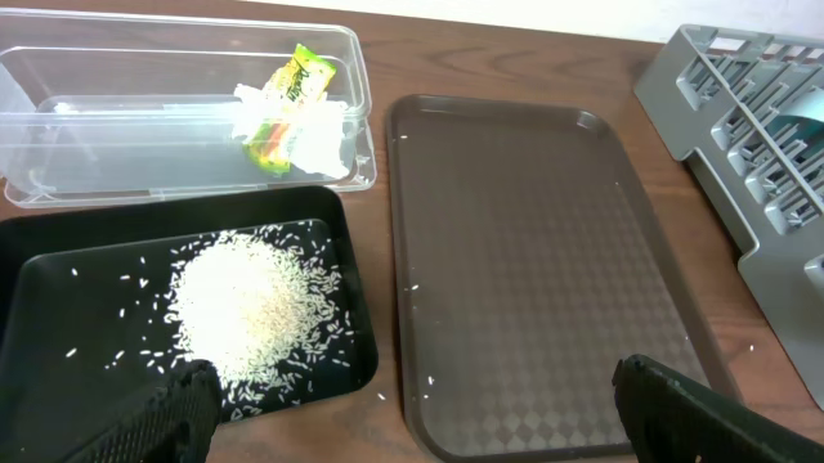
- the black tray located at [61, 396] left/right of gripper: left
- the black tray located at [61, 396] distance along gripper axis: 5.5 inches
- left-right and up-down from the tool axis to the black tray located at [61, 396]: left by 9.9 inches; down by 6.4 inches
